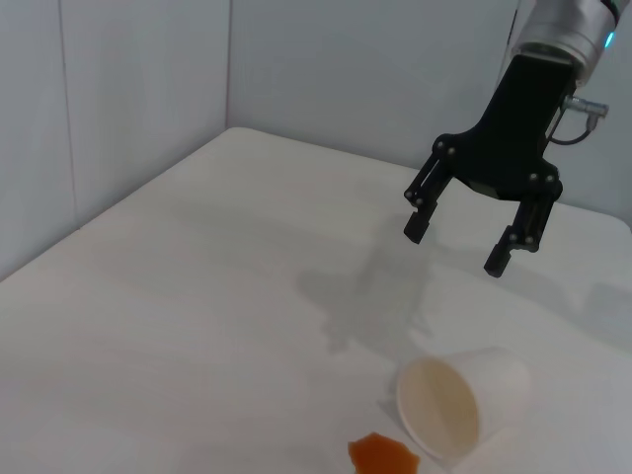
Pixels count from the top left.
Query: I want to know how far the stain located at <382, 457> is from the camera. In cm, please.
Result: 42.0 centimeters
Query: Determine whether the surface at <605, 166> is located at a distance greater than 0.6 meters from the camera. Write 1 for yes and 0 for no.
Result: 1
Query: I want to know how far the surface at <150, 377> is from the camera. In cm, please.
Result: 45.3 centimeters
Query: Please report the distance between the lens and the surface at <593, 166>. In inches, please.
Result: 32.4 inches
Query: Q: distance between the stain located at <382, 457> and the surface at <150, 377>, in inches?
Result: 7.1 inches
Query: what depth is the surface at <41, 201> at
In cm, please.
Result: 56.2 centimeters
